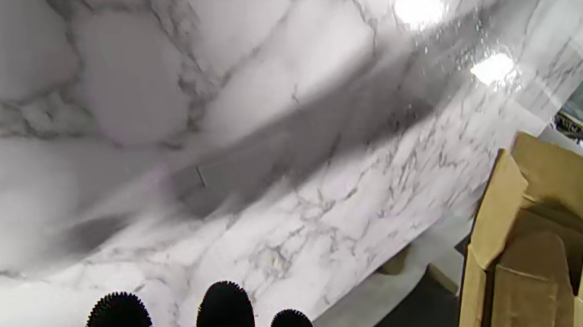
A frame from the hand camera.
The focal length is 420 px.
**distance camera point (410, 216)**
About 506 mm.

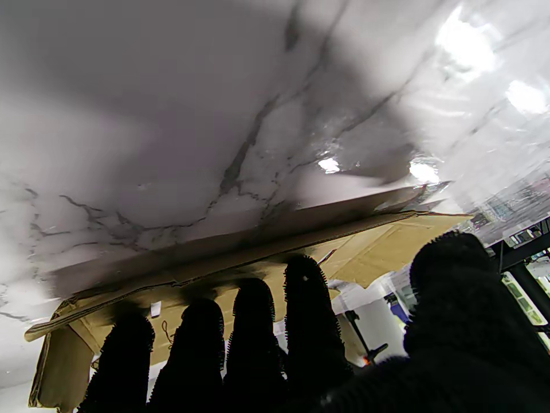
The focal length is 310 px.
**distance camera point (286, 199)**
About 108 mm.

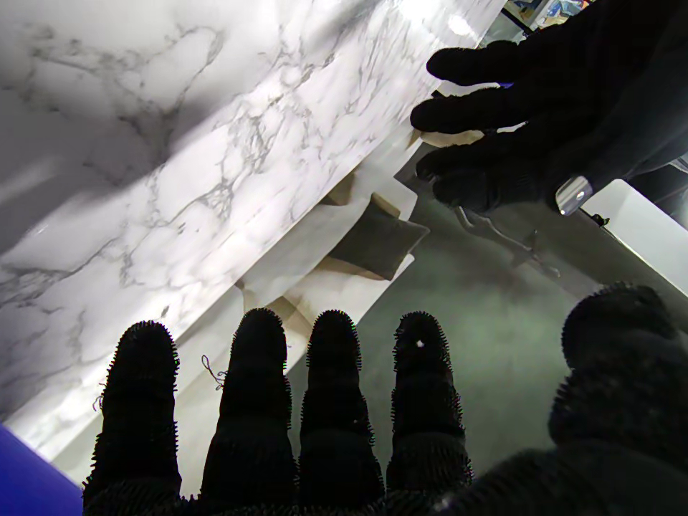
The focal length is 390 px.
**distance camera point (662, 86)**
About 158 mm.

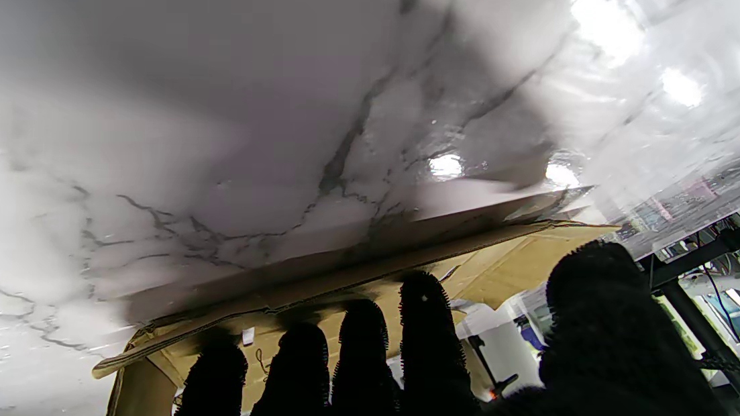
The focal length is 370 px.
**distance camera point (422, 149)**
About 84 mm.

